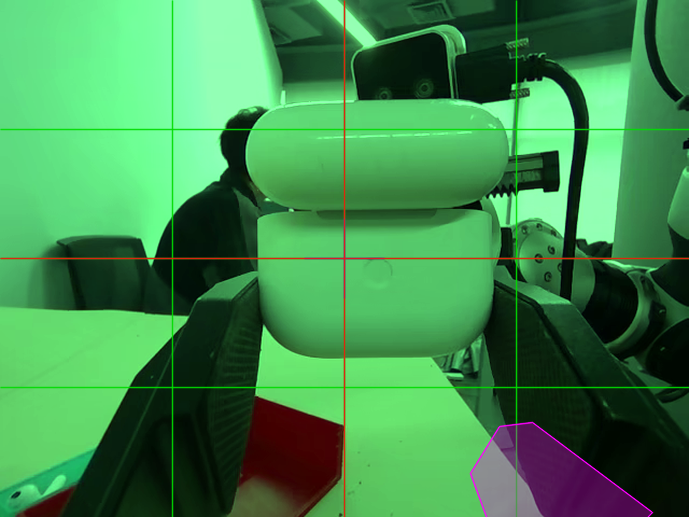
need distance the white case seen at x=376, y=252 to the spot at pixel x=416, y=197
about 1.4 cm
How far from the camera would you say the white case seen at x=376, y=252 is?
about 8.6 cm
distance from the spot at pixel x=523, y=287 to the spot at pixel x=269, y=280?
about 5.4 cm
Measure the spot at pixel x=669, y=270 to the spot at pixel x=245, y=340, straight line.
about 30.2 cm
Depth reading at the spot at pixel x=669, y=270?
about 26.9 cm
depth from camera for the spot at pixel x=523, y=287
about 8.8 cm
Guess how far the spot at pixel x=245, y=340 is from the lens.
about 8.1 cm
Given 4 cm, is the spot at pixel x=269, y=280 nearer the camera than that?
no
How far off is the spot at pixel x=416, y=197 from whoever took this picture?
about 8.1 cm
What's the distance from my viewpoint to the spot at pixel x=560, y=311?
about 7.2 cm
